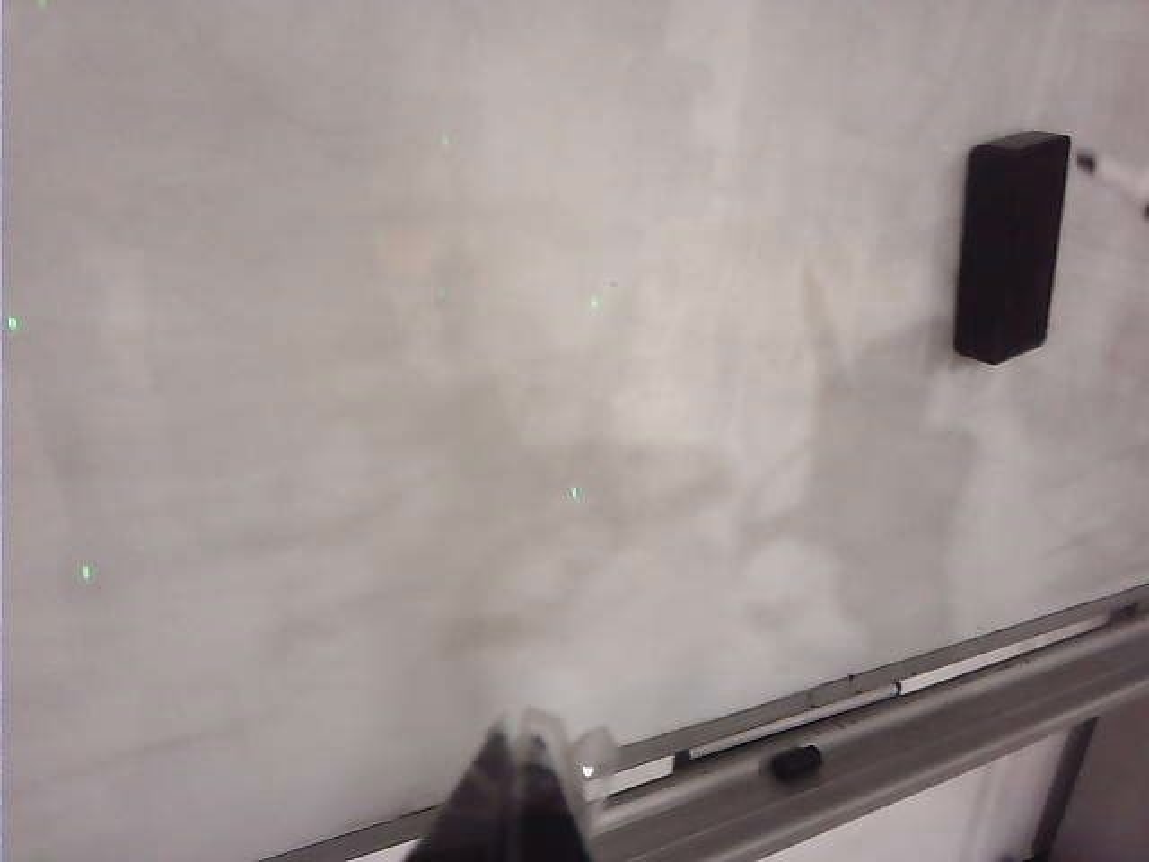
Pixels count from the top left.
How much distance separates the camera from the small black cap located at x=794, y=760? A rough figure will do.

22 inches

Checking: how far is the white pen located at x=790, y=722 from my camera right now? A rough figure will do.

22 inches

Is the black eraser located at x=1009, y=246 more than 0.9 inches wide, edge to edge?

Yes

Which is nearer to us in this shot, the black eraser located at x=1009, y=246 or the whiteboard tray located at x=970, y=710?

The black eraser

